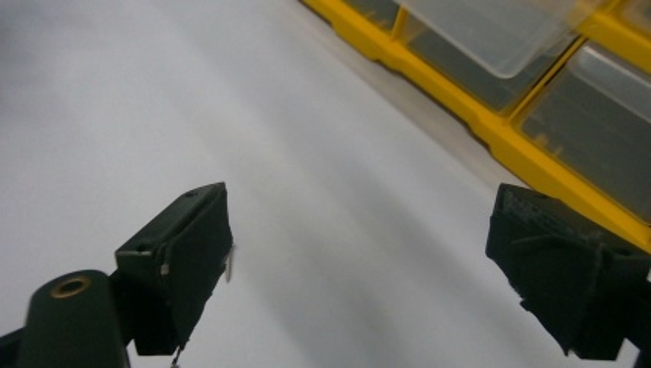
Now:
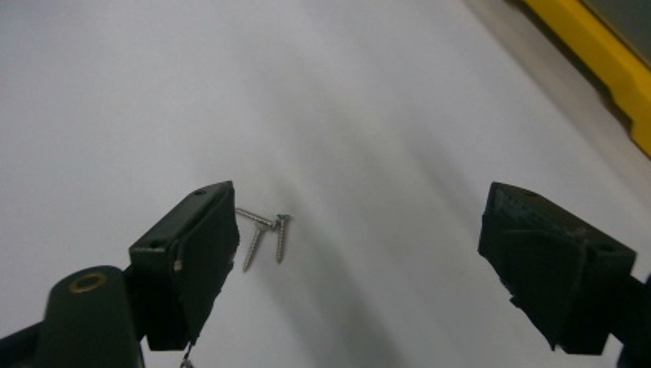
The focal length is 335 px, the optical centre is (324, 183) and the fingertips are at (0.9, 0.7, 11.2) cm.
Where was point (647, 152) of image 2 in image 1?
[505, 165]
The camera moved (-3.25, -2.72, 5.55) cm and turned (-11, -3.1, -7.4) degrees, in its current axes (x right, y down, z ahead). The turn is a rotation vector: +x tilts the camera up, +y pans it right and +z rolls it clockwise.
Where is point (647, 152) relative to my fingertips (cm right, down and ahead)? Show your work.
In image 1: (505, 165)
Lens distortion: small
With the camera's turn undone = (505, 165) rotated by (11, 3.1, 7.4) degrees = (539, 124)
Parallax in x = 539 - 647 = -108 px
Pixels from centre = 539 - 324 = 215 px
Depth = (focal length × move right - pixels from centre × move ahead) / parallax = (335 × (-3.25) - 215 × 5.55) / (-108) = (-1088.75 - 1193.25) / (-108) = -2282 / (-108) = 21.1 cm
Right of the camera ≈ 20.5 cm
Down from the camera ≈ -2.0 cm
From the fingertips = (right, down, depth) - fingertips = (20.5, -2.0, 21.1) - (0.9, 0.7, 11.2) = (19.6, -2.7, 9.9) cm
If I closed now, would that point be between the fingertips? no
